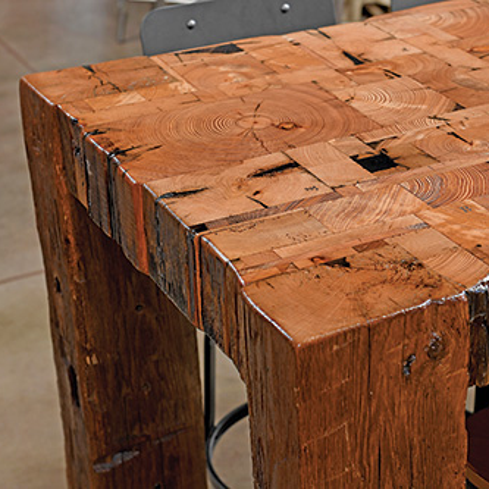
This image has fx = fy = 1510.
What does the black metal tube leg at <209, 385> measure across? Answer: To grasp the black metal tube leg at <209, 385>, the gripper must open about 0.02 m.
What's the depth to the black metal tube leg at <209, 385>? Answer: The black metal tube leg at <209, 385> appears at a camera distance of 2.97 m.
